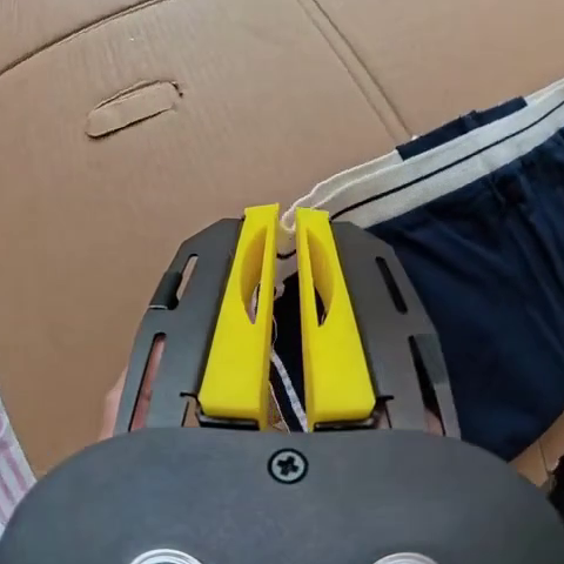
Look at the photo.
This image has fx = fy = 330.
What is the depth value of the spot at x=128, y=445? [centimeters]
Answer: Roughly 5.7 cm from the viewpoint.
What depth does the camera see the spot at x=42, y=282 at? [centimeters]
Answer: 29.9 cm, roughly.
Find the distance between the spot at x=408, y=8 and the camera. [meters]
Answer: The spot at x=408, y=8 sits about 0.337 m away.
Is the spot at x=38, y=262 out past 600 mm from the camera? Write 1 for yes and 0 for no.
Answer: 0
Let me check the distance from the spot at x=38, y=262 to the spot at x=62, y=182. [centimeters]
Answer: approx 9.2 cm
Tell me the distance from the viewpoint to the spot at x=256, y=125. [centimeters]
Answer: Estimated at 32.1 cm.
